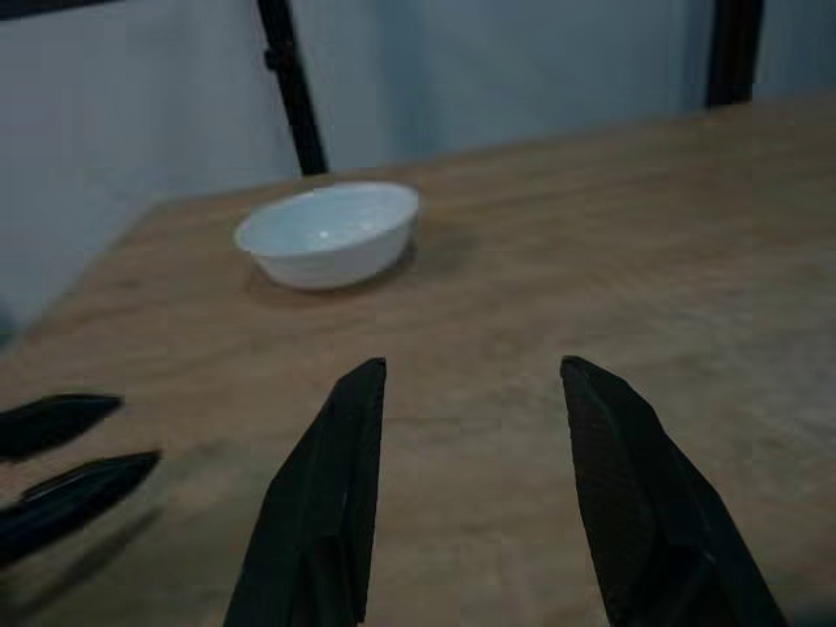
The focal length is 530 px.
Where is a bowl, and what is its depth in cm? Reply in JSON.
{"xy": [297, 235], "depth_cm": 46.1}
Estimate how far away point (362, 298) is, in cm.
37.9
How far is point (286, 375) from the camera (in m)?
0.313
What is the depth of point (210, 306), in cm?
40.4
